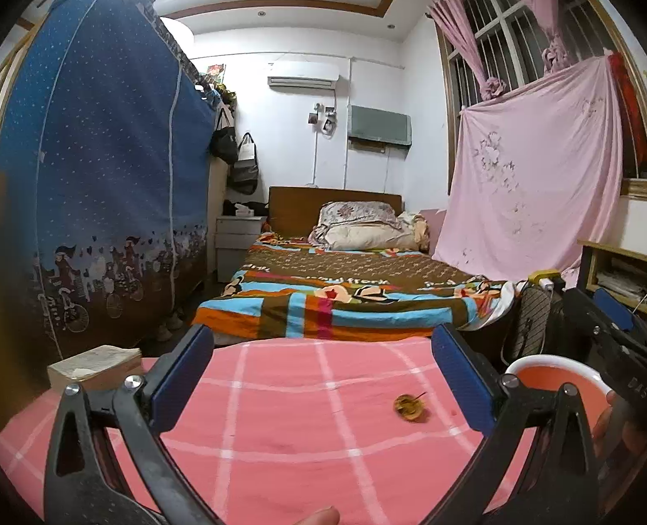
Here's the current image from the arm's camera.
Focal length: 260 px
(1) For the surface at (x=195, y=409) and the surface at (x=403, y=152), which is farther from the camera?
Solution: the surface at (x=403, y=152)
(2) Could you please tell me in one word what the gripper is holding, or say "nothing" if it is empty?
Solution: Nothing
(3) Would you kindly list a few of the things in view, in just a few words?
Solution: Bed, pillows, pink curtain, air conditioner, hanging bags
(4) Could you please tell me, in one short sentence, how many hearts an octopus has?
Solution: An octopus has three hearts.
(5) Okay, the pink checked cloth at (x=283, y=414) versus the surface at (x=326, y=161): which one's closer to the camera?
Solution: the pink checked cloth at (x=283, y=414)
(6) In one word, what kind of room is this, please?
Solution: Bedroom
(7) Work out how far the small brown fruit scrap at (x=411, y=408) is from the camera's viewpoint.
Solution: around 0.2m
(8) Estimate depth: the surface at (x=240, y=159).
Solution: around 2.4m
